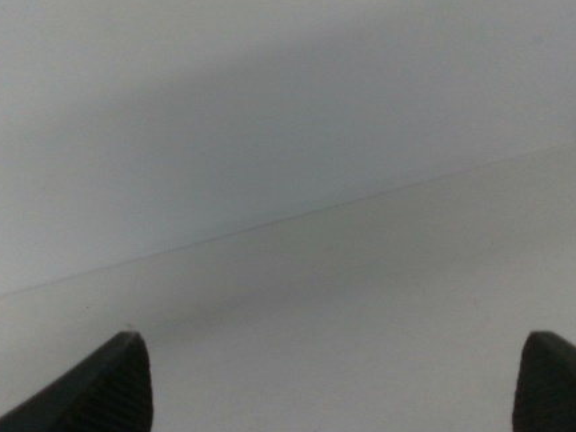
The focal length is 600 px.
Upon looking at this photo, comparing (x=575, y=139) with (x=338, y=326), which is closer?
(x=338, y=326)

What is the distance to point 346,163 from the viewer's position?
0.622m

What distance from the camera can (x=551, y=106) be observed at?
591 mm

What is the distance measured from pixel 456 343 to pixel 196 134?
0.336 metres

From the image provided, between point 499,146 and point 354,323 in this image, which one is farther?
point 499,146

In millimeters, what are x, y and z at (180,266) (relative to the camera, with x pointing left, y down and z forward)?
(114, 53, 640)

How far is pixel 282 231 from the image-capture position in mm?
640

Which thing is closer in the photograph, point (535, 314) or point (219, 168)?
point (535, 314)

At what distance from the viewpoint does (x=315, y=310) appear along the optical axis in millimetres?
489

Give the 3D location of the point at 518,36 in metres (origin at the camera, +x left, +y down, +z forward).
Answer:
(-0.213, -0.166, 0.560)

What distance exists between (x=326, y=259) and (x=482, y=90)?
0.225 metres

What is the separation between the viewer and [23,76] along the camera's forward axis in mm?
583

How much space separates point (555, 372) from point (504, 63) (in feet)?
1.722

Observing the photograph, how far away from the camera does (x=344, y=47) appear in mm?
567

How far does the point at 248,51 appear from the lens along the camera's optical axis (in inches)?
22.42

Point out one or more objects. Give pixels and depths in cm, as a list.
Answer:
- table (410, 283): 48.1 cm

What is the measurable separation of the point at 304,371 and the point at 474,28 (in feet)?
1.149

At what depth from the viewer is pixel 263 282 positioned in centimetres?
55.6
